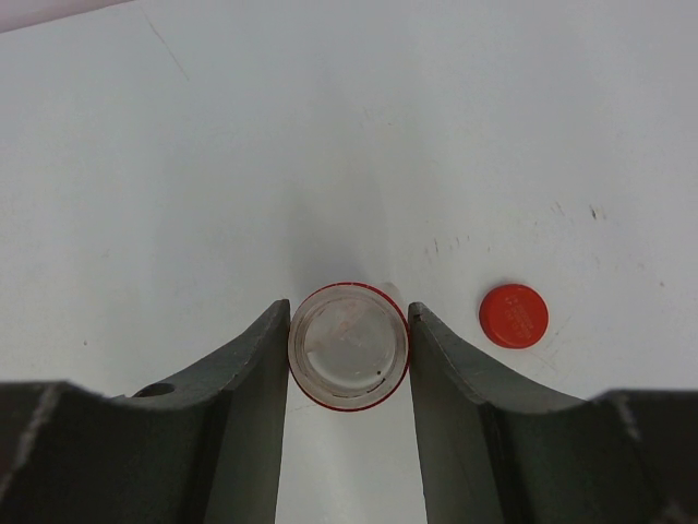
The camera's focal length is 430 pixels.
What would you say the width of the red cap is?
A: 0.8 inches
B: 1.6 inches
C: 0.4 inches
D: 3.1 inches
B: 1.6 inches
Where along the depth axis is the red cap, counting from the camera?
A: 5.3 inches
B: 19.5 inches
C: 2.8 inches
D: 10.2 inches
D: 10.2 inches
